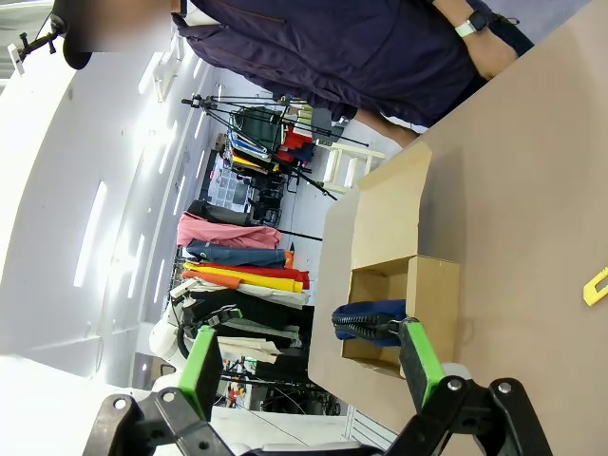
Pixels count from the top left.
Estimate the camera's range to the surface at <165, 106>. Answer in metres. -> About 4.87m.
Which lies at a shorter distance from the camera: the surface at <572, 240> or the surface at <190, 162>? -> The surface at <572, 240>.
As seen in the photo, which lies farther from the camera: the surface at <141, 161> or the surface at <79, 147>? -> The surface at <141, 161>.
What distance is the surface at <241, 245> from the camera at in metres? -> About 2.24m.
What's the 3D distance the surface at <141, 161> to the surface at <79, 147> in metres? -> About 1.97m.
